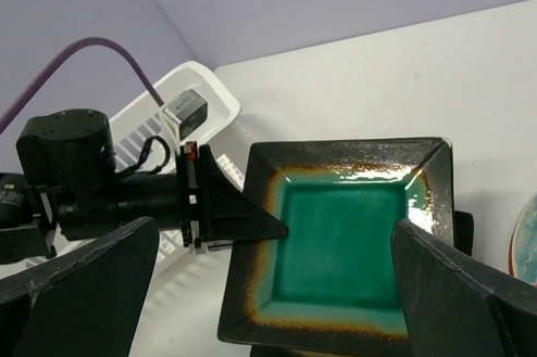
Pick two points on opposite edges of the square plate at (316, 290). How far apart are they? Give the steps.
Actual size ≈ 20.2 cm
Edges: (328, 352), (351, 140)
Size in the image = √((351 − 328)² + (352 − 140)²) = 213 px
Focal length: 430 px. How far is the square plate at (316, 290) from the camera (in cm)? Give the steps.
Depth = focal length × actual size ÷ size in the image = 430 × 20.2 ÷ 213 = 40.8 cm
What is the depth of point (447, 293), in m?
0.095
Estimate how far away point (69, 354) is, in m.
0.091
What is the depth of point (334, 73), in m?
0.758
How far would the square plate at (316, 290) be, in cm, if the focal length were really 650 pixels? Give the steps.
Depth = focal length × actual size ÷ size in the image = 650 × 20.2 ÷ 213 = 61.6 cm
